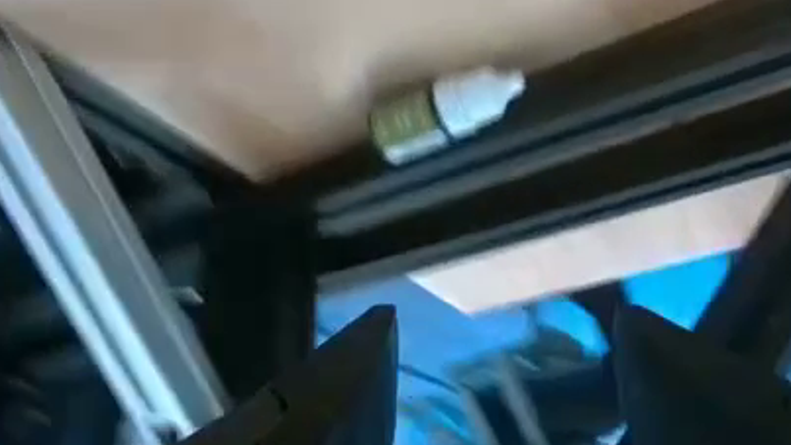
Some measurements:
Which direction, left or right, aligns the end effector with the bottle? left
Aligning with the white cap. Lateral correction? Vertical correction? left: 0.2 cm / up: 2.3 cm
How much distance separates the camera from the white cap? about 19.1 cm
